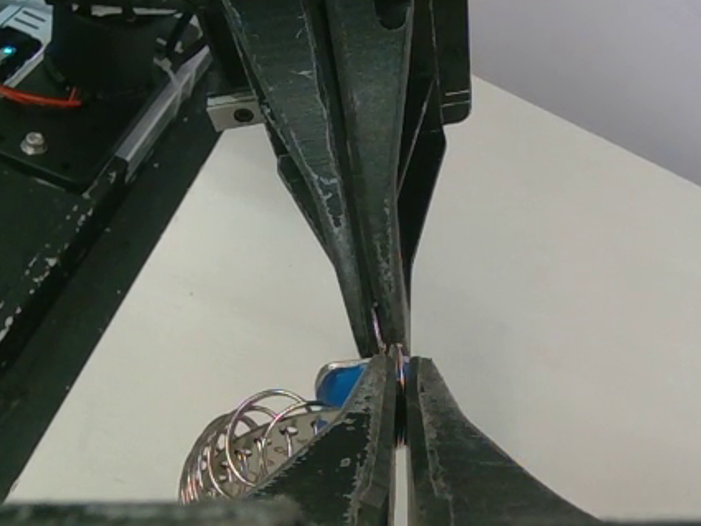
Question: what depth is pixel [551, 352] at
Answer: 19.2 inches.

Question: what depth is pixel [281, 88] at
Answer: 6.3 inches.

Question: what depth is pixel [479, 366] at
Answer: 18.0 inches.

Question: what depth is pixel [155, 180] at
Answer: 18.9 inches.

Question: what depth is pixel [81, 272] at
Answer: 16.4 inches.

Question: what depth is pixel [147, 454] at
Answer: 13.8 inches.

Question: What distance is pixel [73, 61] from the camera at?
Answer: 17.9 inches.

